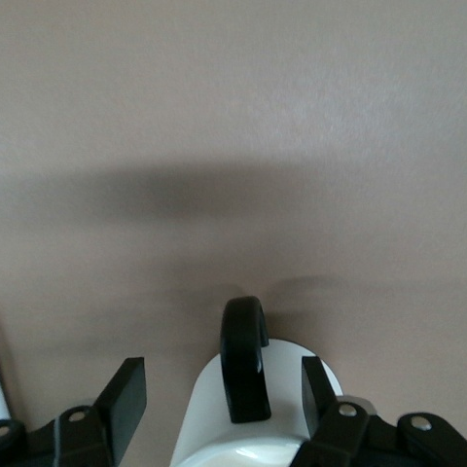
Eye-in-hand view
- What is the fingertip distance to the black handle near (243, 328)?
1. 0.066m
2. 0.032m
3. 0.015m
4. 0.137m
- 2
